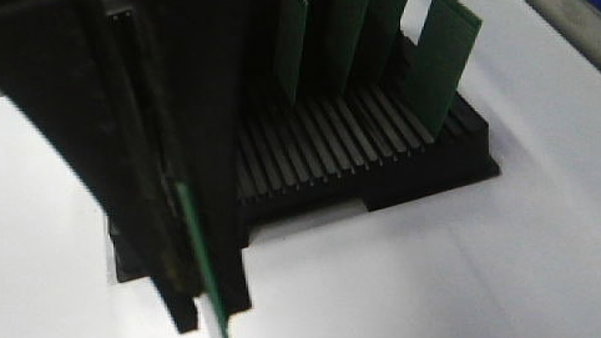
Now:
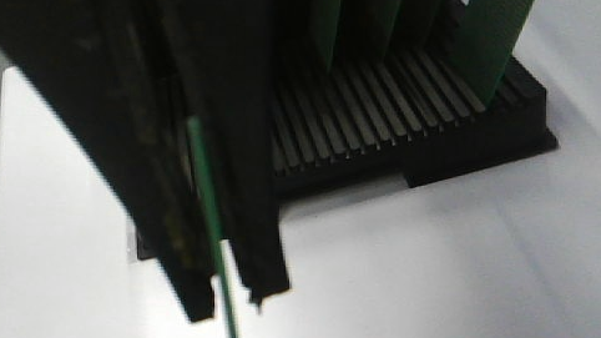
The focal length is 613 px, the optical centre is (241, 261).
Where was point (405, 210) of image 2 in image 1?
[365, 232]
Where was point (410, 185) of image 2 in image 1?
[369, 209]
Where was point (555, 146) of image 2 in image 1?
[498, 173]
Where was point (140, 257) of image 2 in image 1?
[120, 279]
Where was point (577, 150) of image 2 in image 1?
[518, 176]
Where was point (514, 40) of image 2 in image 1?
[457, 79]
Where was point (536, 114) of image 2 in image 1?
[480, 145]
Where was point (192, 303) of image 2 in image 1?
[181, 311]
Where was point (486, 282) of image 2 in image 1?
[439, 297]
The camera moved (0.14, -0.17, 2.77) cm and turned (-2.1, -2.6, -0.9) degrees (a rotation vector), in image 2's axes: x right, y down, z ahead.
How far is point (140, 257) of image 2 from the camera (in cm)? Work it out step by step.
In image 1: (120, 279)
Lens distortion: small
With the camera's turn undone = (120, 279) rotated by (2.1, 2.6, 0.9) degrees = (149, 255)
Parallax in x = 149 − 140 = 9 px, too small to triangulate
Depth by eye ≈ 38.8 cm
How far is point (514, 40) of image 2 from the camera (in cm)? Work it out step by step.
In image 1: (457, 79)
Lens distortion: small
With the camera's turn undone = (457, 79) rotated by (2.1, 2.6, 0.9) degrees = (495, 55)
Parallax in x = 495 − 514 = -19 px
Pixels from centre = 495 − 241 = 254 px
Depth = (focal length × move right − pixels from centre × move ahead) / parallax = (613 × 0.14 − 254 × 2.77) / (-19) = (85.82 − 703.58) / (-19) = -617.76 / (-19) = 32.5 cm
